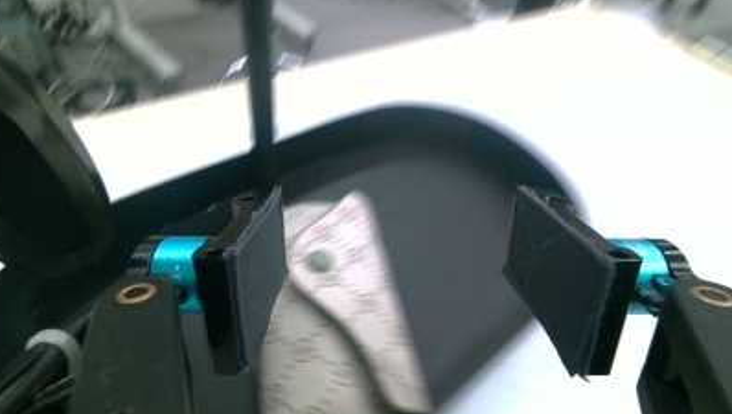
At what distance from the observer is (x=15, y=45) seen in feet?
3.703

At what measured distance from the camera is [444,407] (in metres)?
0.171

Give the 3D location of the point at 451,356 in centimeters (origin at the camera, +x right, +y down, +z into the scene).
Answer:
(4.0, 7.0, 18.8)

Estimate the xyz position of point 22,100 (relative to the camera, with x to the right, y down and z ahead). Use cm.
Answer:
(-9.8, -3.1, 11.3)

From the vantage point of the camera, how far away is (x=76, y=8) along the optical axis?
4.999 ft

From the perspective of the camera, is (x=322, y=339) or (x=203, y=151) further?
(x=203, y=151)

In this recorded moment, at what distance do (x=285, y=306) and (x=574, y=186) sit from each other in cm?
22.7

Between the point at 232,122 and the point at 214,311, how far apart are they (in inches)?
9.87

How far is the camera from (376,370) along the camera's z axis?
14.8cm

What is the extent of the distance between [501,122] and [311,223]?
210 millimetres

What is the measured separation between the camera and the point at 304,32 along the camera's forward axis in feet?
5.368

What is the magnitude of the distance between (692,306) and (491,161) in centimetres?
21.3

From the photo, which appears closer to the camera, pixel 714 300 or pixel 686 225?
pixel 714 300

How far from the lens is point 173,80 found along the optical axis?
4.357 feet

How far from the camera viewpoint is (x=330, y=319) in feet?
0.515

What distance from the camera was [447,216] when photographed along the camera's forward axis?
24.7 centimetres

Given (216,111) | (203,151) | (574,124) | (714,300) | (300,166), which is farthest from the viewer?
(574,124)

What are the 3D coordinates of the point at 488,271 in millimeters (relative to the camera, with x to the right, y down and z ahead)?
(68, 36, 224)

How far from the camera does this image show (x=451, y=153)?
10.97 inches

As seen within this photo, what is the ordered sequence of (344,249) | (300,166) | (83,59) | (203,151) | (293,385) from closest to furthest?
(293,385), (344,249), (300,166), (203,151), (83,59)

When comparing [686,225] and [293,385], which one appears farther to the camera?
[686,225]

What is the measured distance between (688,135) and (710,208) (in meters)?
0.102

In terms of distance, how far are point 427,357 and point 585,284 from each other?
0.122 m
